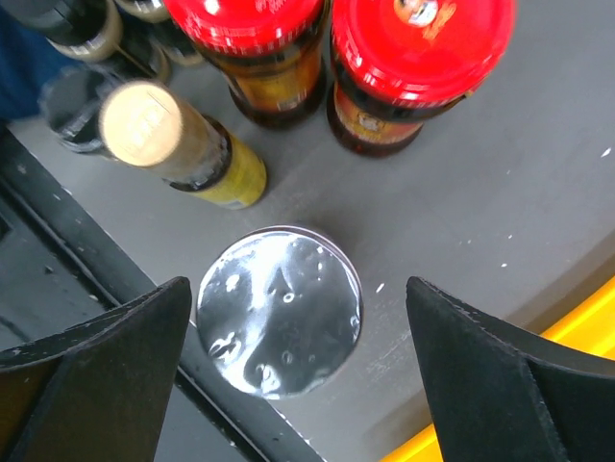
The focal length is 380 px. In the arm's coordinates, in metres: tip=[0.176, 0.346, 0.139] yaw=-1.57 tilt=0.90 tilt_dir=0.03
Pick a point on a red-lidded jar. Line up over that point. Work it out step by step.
Red-lidded jar: pixel (408, 58)
Going straight down, the gripper lands at: (298, 285)
Offset right in the picture: about 0.039 m
Offset up in the picture: about 0.083 m
Picture right, in the arm's axes = (cos(yaw), sin(yaw)) = (cos(-1.57), sin(-1.57)) = (0.001, -1.000)
Picture up, in the arm's axes = (-sin(yaw), cos(yaw)) = (1.000, 0.001)
Move = offset right * picture right + offset up * picture up = 0.039 * (0.001, -1.000) + 0.083 * (1.000, 0.001) = (0.083, -0.039) m
Target = tip + move = (0.176, 0.346) + (0.083, -0.039) = (0.259, 0.307) m
Length of the move = sqrt(0.083^2 + (-0.039)^2) = 0.092 m
Lined up to begin with (within 0.02 m)? 0.092 >= 0.02, so no
